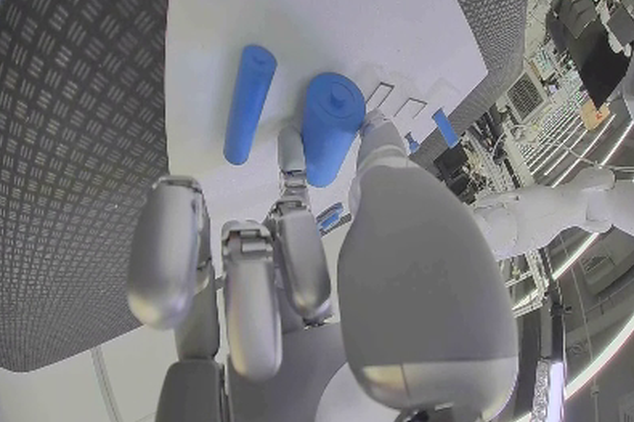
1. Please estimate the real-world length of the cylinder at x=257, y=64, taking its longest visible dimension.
0.046 meters
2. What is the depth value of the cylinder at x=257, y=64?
0.070 meters
